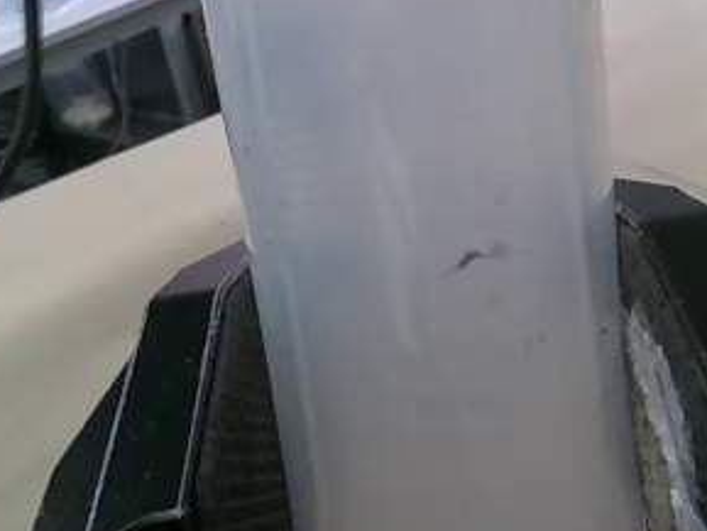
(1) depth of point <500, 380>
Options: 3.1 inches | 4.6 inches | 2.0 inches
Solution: 3.1 inches
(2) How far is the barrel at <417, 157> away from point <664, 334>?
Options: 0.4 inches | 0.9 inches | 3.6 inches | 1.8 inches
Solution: 0.9 inches
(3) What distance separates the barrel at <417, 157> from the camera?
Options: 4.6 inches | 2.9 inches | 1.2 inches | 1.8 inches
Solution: 2.9 inches
